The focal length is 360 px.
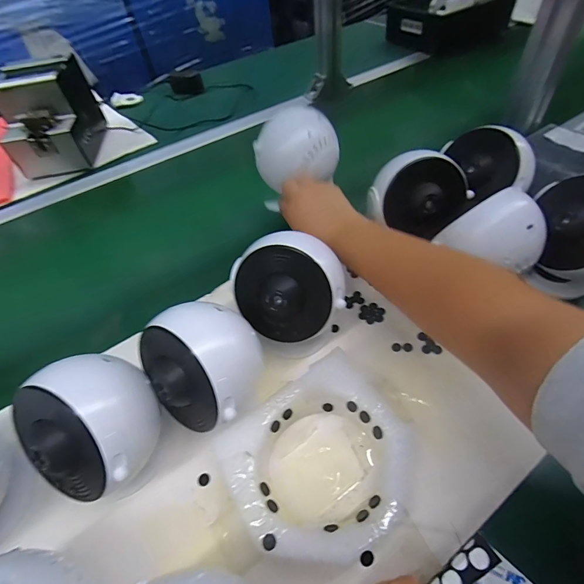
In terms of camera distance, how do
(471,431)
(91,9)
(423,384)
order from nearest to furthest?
1. (471,431)
2. (423,384)
3. (91,9)

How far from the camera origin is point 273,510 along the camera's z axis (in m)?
0.270

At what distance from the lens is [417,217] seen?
402mm

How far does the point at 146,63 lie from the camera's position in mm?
987

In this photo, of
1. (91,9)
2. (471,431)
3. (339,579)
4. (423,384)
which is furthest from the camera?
(91,9)

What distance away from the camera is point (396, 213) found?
40.7 cm

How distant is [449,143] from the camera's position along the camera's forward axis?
45.9 centimetres

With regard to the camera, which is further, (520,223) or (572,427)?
(520,223)

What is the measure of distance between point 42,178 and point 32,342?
25.29 inches

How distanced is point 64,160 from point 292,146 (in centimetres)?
49.0

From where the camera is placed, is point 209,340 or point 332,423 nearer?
point 209,340

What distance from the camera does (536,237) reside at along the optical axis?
33.8cm

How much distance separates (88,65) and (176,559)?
110.2cm

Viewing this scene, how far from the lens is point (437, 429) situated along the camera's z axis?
12.86 inches

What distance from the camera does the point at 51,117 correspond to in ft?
2.059

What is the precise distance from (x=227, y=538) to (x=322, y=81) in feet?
2.776

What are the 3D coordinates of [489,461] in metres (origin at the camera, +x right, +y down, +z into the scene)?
(0.168, 0.144, 0.303)

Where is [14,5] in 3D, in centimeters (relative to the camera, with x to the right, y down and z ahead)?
(-61.9, -64.0, 79.7)

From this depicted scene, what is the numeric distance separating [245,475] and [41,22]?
109.9 cm

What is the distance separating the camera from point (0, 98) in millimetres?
615

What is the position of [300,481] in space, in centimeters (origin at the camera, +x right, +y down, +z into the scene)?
(0.7, 16.3, 30.7)

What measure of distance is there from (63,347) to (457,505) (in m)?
1.188
